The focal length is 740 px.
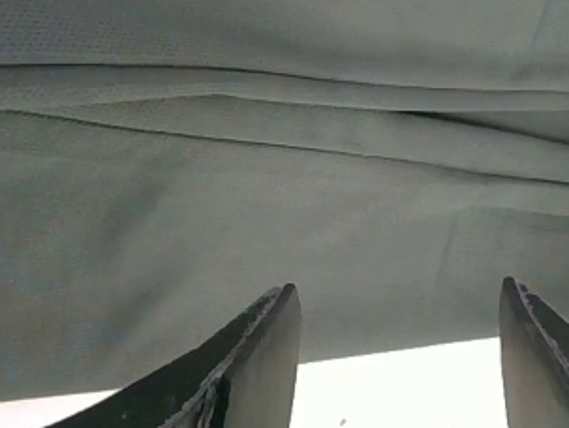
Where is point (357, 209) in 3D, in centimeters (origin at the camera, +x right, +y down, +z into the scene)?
(2.7, -0.2, 27.1)

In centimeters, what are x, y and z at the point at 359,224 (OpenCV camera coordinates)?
(2.8, 0.4, 27.5)

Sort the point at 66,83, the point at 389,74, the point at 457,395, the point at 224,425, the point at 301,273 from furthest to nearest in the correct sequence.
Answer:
1. the point at 457,395
2. the point at 301,273
3. the point at 389,74
4. the point at 66,83
5. the point at 224,425

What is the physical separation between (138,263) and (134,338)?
0.090ft

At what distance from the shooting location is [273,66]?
22.5 cm

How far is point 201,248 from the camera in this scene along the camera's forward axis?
0.805 feet

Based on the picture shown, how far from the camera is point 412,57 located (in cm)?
25.3

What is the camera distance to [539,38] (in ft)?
0.919

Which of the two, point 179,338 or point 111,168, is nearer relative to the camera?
point 111,168

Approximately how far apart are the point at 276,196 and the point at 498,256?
131mm

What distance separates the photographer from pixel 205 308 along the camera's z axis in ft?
0.842

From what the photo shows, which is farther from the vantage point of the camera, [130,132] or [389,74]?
[389,74]

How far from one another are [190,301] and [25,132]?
77 millimetres

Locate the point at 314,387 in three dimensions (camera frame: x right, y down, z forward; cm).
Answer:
(1.3, 7.1, 30.6)

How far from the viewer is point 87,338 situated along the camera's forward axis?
0.790ft

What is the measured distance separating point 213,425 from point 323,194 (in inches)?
6.95

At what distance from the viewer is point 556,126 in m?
0.313

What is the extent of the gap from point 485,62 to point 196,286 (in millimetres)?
134

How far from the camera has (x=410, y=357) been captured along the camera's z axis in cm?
33.2

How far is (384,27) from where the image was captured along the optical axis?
0.242 metres

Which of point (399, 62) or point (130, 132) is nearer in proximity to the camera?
point (130, 132)

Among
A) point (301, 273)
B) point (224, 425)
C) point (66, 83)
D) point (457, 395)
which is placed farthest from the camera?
point (457, 395)
